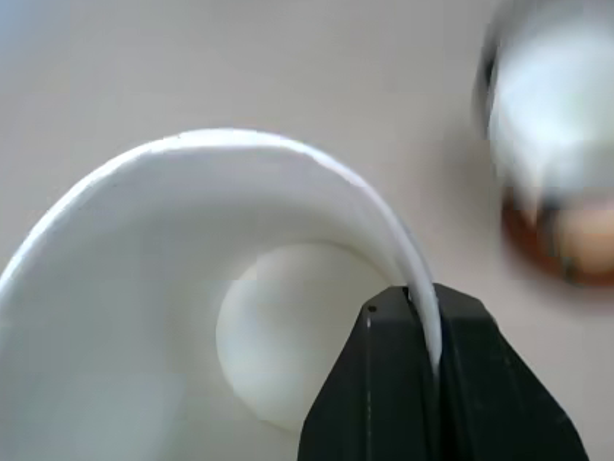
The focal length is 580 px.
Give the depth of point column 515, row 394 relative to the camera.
The camera is 0.062 m from point column 515, row 394.
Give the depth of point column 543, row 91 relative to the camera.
The camera is 0.226 m from point column 543, row 91.
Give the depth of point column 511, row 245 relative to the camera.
The camera is 0.316 m from point column 511, row 245.
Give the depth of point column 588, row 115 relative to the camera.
The camera is 0.216 m from point column 588, row 115.
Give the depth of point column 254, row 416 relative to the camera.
The camera is 0.146 m from point column 254, row 416.
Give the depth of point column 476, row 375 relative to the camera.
The camera is 0.064 m from point column 476, row 375.
